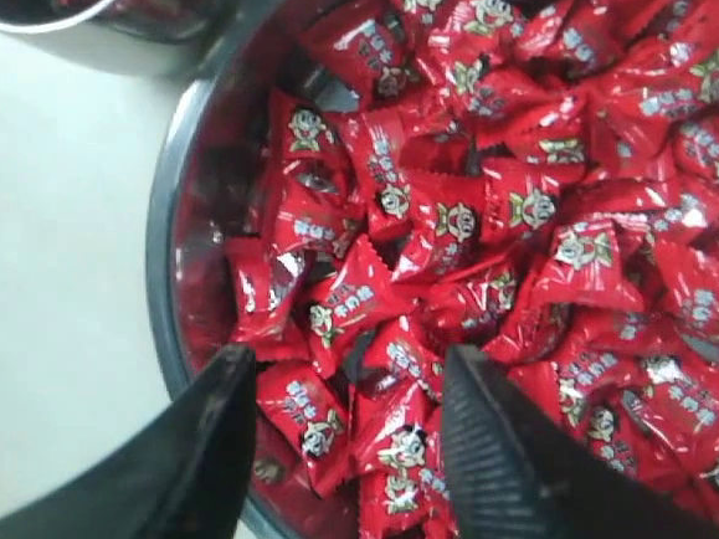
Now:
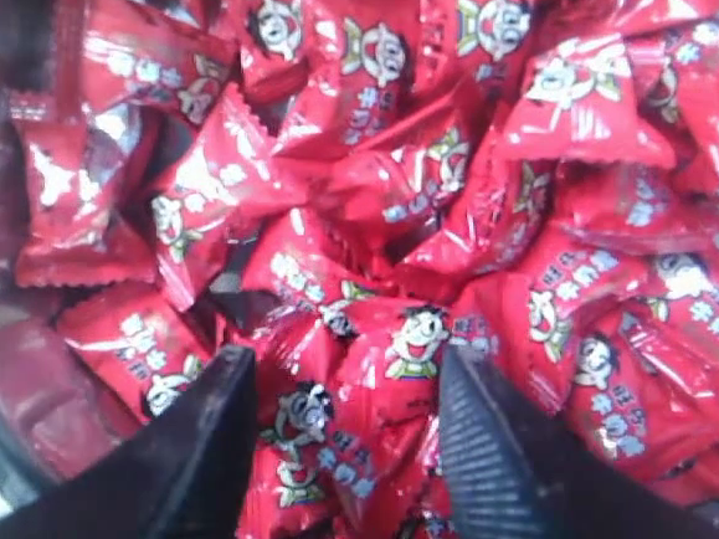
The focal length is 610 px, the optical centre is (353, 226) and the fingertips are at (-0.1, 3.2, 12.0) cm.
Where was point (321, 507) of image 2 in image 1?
[414, 515]
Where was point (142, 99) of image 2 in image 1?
[310, 246]
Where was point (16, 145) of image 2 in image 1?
[227, 271]
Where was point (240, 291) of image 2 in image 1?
[364, 367]
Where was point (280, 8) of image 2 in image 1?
[396, 190]
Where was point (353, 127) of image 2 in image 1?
[441, 266]
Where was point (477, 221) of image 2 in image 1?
[523, 329]
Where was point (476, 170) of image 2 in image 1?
[521, 296]
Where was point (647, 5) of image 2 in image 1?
[634, 196]
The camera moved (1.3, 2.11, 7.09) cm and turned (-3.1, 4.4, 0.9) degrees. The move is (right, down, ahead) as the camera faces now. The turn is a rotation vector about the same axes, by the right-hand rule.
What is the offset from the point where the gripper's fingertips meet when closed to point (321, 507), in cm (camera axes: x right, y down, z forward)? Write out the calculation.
Same point in image 1: (414, 515)
Lens distortion: small
Corrected for the turn = (414, 515) rotated by (3.1, -4.4, -0.9) degrees = (370, 474)
Disparity in x = 370 − 321 = 49 px
Pixels from centre = 370 − 353 = 17 px
Depth = (focal length × move right − pixels from centre × move ahead) / disparity = (610 × 1.3 − 17 × 7.09) / 49 = (793 − 120.53) / 49 = 672.47 / 49 = 13.7 cm
Right of the camera = (x − centre x) × depth / focal length = (321 − 353) × 13.7 / 610 = -0.7 cm
Down from the camera = (y − centre y) × depth / focal length = (507 − 226) × 13.7 / 610 = 6.3 cm
From the fingertips = (right, down, depth) − fingertips = (-0.7, 6.3, 13.7) − (-0.1, 3.2, 12.0) = (-0.6, 3.1, 1.7) cm
Is that point where the fingertips would close? no
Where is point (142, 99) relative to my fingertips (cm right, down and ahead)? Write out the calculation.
Same point in image 1: (310, 246)
Lens distortion: small
Corrected for the turn = (310, 246) rotated by (3.1, -4.4, -0.9) degrees = (263, 214)
Disparity in x = 263 − 142 = 121 px
Pixels from centre = 263 − 353 = -90 px
Depth = (focal length × move right − pixels from centre × move ahead) / disparity = (610 × 1.3 − (-90) × 7.09) / 121 = (793 − (-638.1)) / 121 = 1431.1 / 121 = 11.8 cm
Right of the camera = (x − centre x) × depth / focal length = (142 − 353) × 11.8 / 610 = -4.1 cm
Down from the camera = (y − centre y) × depth / focal length = (99 − 226) × 11.8 / 610 = -2.5 cm
From the fingertips = (right, down, depth) − fingertips = (-4.1, -2.5, 11.8) − (-0.1, 3.2, 12.0) = (-4.0, -5.7, -0.2) cm
Is that point where the fingertips would close? no
